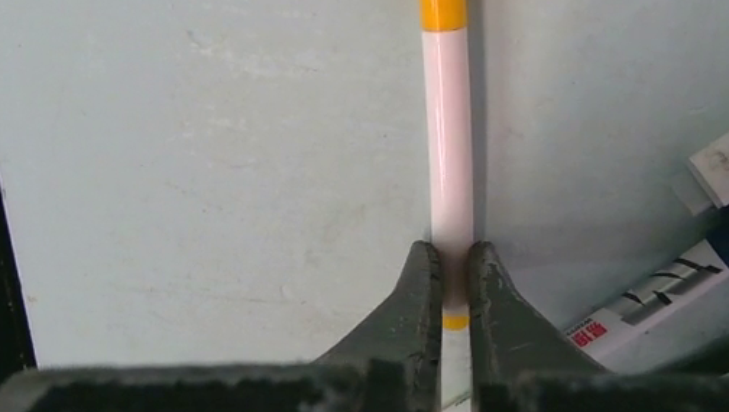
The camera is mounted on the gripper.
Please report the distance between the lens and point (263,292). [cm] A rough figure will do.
17 cm.
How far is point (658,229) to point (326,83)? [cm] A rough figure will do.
8 cm.
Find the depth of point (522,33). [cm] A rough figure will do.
12 cm.
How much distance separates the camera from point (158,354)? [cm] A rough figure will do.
18 cm.
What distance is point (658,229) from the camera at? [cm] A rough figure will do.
14 cm.
